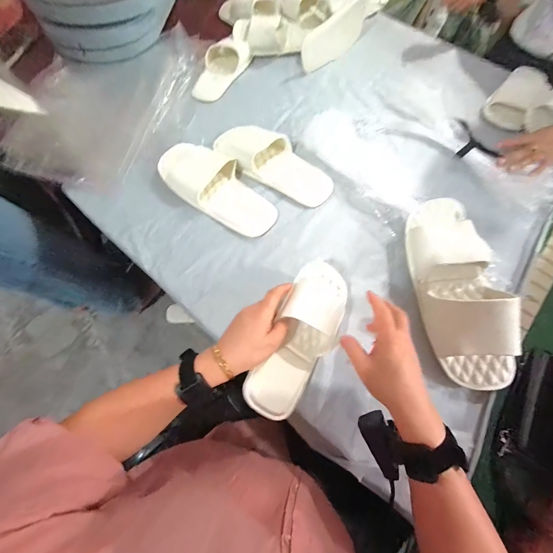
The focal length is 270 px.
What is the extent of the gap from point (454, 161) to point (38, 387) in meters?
1.562

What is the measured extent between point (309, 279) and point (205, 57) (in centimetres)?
64.9

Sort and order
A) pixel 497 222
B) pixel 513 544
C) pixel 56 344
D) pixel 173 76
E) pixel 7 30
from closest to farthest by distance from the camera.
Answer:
pixel 513 544
pixel 497 222
pixel 173 76
pixel 7 30
pixel 56 344

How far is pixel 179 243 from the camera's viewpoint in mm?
519

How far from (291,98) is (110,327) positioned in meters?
1.040

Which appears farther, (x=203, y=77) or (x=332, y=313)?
(x=203, y=77)

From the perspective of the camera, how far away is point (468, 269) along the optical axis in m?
0.437

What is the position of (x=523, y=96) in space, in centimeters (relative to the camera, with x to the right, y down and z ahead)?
(55.7, -40.7, 61.7)

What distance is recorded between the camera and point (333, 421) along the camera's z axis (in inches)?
16.24

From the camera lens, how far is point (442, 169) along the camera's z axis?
59.5 centimetres

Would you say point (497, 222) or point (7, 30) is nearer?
point (497, 222)

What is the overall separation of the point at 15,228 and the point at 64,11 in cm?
49.9

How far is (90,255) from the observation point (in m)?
0.784

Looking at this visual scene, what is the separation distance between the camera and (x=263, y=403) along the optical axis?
36.3 cm

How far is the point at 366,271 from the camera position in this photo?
0.496 m

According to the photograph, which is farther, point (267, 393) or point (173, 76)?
point (173, 76)

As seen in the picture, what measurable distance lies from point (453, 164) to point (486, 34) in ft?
2.819

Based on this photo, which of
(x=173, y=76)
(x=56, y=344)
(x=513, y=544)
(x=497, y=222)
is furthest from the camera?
(x=56, y=344)

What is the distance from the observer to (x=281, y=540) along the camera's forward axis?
27.2cm

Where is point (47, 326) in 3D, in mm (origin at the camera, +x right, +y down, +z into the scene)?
(-947, 206, 1130)

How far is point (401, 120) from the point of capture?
0.618m

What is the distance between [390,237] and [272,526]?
1.494ft

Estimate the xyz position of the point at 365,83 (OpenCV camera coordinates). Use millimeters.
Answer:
(219, -474, 673)
